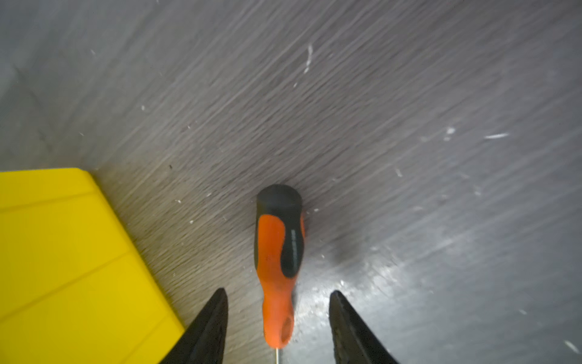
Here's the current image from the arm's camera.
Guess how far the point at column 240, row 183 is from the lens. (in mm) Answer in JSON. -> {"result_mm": 116}
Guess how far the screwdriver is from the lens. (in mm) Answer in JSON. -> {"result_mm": 91}
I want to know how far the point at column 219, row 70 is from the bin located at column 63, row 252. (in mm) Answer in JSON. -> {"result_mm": 121}
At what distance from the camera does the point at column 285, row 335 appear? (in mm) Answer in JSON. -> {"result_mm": 109}
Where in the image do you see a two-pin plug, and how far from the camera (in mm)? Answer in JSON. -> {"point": null, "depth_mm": null}
